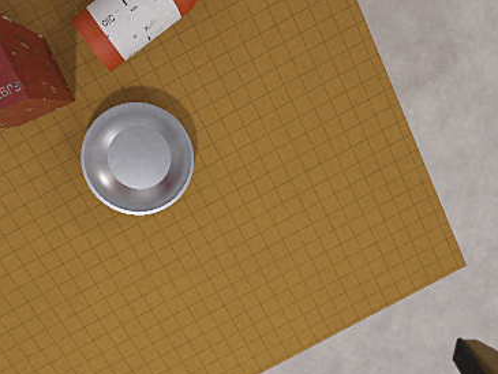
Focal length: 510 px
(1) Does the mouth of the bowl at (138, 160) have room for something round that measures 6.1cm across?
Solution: Yes
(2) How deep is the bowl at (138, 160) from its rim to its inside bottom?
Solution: ~2.0cm
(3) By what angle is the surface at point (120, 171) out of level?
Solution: ~1°
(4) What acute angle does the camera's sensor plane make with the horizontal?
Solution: ~12°
